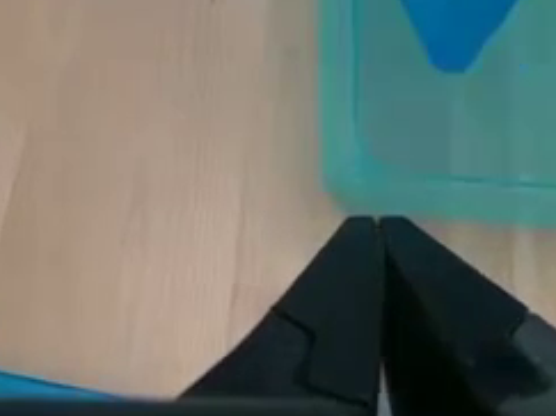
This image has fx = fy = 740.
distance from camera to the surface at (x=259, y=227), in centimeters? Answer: 31.5 centimeters.
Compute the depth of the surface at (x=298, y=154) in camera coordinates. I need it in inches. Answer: 13.0 inches.
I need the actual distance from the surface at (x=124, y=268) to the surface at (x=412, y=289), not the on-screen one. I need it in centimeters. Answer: 22.6 centimeters.
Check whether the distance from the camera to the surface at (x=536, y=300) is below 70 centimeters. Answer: Yes.
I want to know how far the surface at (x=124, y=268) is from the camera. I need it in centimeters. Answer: 29.7 centimeters.
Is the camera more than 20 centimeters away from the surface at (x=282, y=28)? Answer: Yes.
